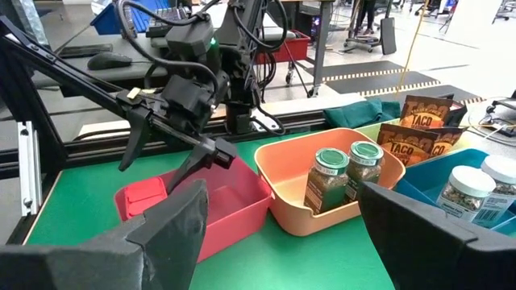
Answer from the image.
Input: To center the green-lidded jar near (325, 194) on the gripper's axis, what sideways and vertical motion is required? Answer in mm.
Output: right by 75 mm, down by 127 mm
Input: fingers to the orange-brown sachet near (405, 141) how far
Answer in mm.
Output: 368 mm
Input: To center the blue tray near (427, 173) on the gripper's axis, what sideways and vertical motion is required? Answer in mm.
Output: right by 261 mm, down by 134 mm
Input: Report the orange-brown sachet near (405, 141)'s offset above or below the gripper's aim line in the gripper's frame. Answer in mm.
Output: down by 79 mm
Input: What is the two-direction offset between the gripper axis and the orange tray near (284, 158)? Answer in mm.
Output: right by 28 mm, down by 119 mm
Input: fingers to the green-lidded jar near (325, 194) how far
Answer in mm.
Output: 257 mm
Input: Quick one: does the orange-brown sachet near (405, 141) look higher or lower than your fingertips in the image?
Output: higher
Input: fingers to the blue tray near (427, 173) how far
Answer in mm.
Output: 410 mm
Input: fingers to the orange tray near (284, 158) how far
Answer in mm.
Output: 337 mm
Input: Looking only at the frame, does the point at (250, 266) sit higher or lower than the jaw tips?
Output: lower
